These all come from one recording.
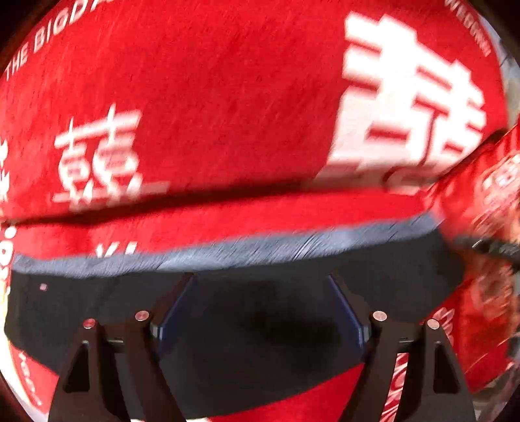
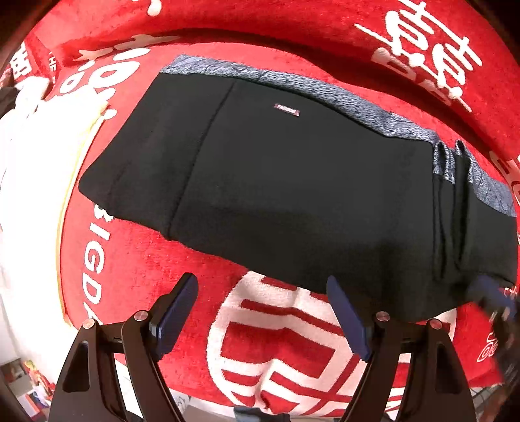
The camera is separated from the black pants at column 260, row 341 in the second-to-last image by 18.0 centimetres.
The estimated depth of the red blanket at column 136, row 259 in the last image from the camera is 15.7 centimetres.
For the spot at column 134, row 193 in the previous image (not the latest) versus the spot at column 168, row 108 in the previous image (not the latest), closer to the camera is the spot at column 168, row 108 in the previous image (not the latest).
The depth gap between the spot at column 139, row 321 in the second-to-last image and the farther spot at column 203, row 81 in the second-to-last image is 8.0 centimetres.
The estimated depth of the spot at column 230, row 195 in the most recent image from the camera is 14.7 centimetres.
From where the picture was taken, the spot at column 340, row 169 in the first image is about 23.7 centimetres away.
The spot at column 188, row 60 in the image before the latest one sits 13.1 centimetres from the camera.
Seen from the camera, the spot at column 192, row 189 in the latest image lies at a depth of 14.2 centimetres.
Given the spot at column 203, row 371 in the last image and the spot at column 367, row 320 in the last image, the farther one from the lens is the spot at column 203, row 371 in the last image.
